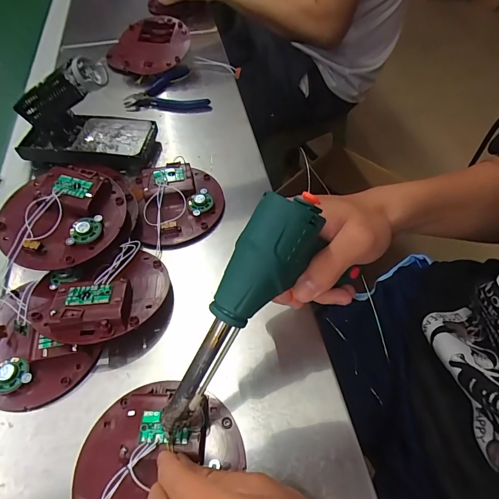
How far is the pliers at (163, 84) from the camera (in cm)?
55.2
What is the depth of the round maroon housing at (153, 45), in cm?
59.3
